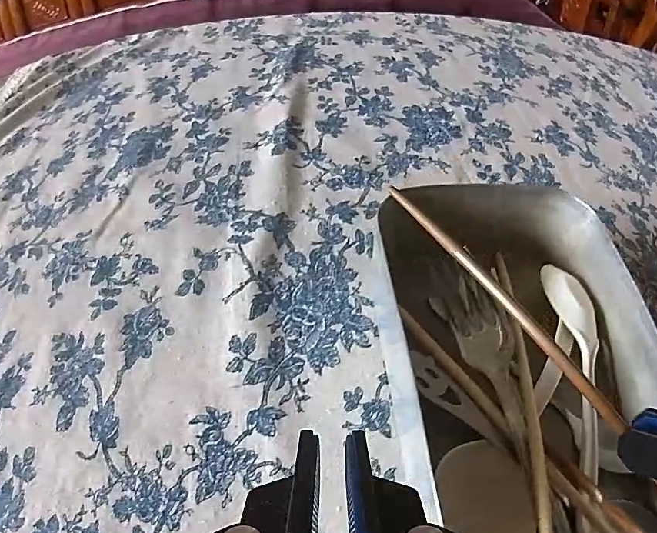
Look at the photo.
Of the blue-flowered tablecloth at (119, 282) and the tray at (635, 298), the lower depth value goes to the tray.
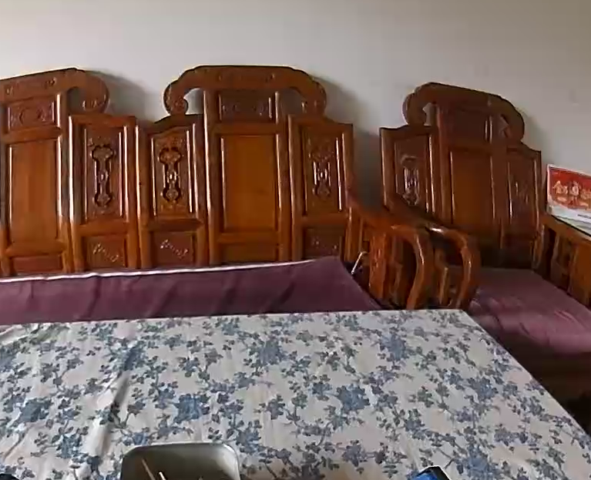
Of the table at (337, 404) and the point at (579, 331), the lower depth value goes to the table at (337, 404).
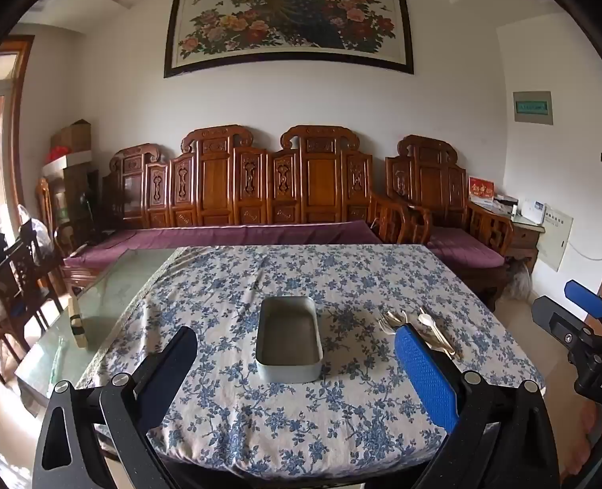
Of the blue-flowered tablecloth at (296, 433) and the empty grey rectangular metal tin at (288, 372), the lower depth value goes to the blue-flowered tablecloth.
